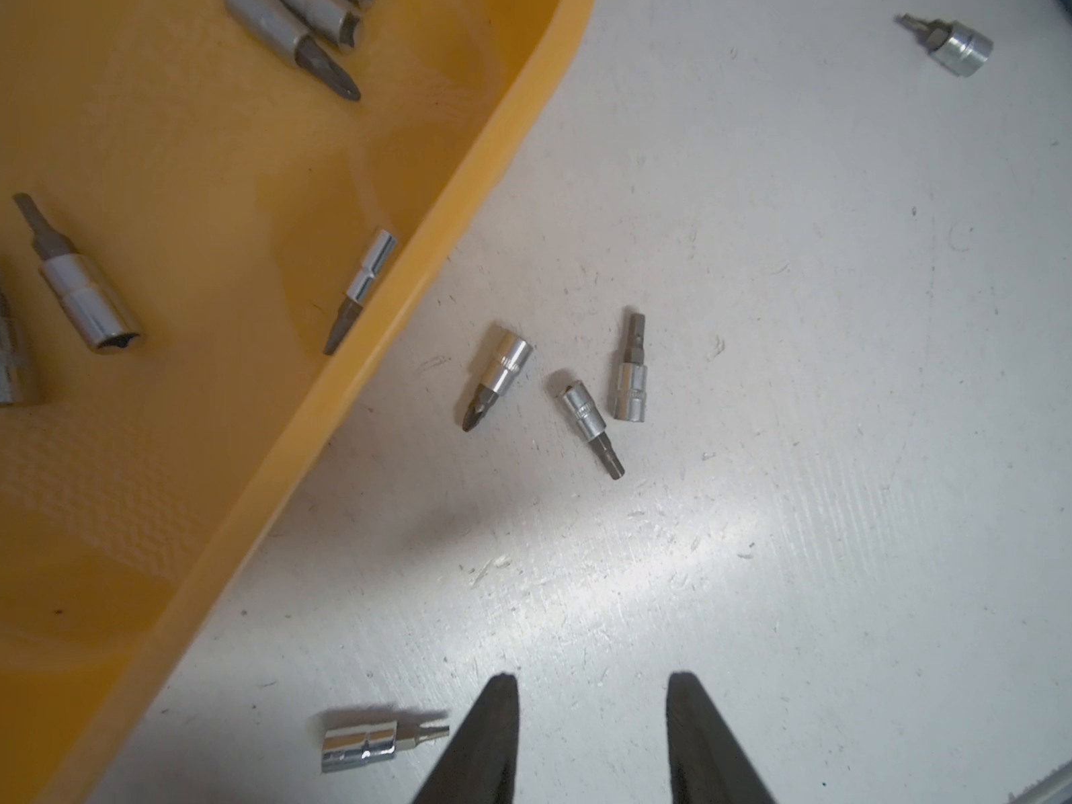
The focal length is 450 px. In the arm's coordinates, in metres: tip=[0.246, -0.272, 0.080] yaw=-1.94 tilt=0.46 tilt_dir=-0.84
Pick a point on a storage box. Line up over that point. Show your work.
Storage box: at (305, 459)
Where the gripper would land: (514, 561)
Error right in the picture ~ -0.045 m
Error up in the picture ~ 0.045 m
Picture right, in the arm's axes = (cos(yaw), sin(yaw)) = (cos(-1.94), sin(-1.94)) = (-0.361, -0.933)
Picture up, in the arm's axes = (-sin(yaw), cos(yaw)) = (0.933, -0.361)
Move = error right * picture right + error up * picture up = -0.045 * (-0.361, -0.933) + 0.045 * (0.933, -0.361) = (0.058, 0.026) m
New position = tip + move = (0.246, -0.272) + (0.058, 0.026) = (0.304, -0.246) m
Distance to move = sqrt(0.058**2 + 0.026**2) = 0.064 m
Lined up before moving (within 0.02 m)? 0.064 >= 0.02, so no
